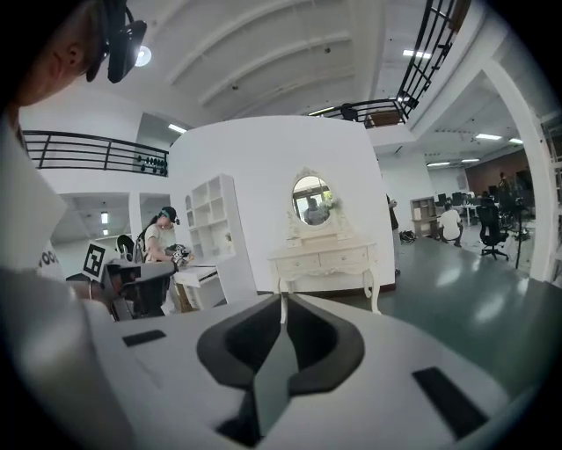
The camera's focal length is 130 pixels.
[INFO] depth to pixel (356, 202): 4 ft.
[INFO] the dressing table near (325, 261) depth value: 4 ft.
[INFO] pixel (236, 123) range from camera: 6 ft.
